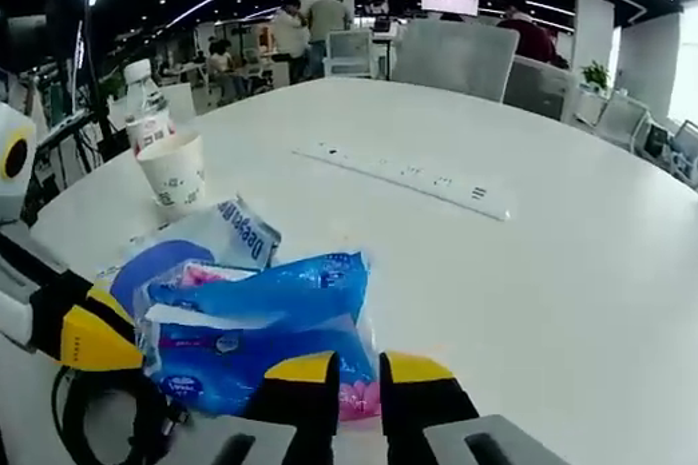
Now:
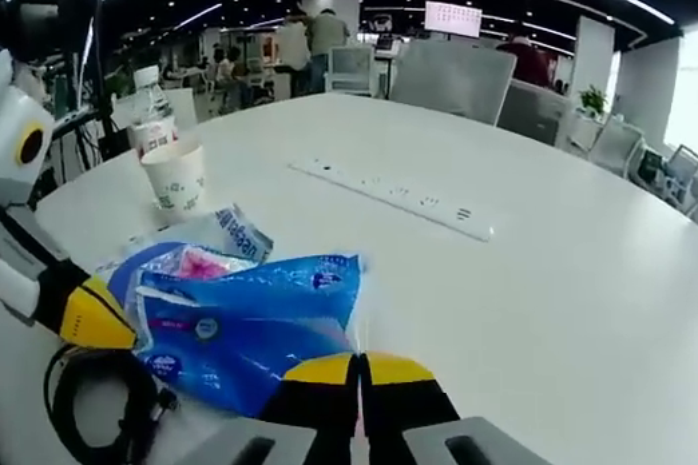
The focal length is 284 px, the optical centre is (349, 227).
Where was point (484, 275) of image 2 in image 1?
[504, 258]
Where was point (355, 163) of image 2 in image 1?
[360, 146]
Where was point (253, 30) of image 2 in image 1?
[248, 21]
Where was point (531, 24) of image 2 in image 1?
[529, 1]
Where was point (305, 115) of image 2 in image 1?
[306, 101]
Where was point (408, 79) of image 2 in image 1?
[408, 60]
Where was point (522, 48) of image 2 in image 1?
[522, 25]
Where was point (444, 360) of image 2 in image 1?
[468, 351]
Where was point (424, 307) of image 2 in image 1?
[444, 295]
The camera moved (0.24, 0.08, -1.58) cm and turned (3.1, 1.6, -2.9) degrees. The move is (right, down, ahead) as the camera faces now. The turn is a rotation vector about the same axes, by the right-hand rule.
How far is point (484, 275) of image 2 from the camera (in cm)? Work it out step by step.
In image 1: (504, 258)
Lens distortion: too large to triangulate
Estimated depth ≈ 23.6 cm
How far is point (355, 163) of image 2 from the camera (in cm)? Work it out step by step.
In image 1: (360, 146)
Lens distortion: small
With the camera's turn undone = (360, 146) rotated by (-3.1, -1.6, 2.9) degrees = (356, 163)
Disparity in x = 356 − 355 = 1 px, too small to triangulate
Estimated depth ≈ 42.9 cm
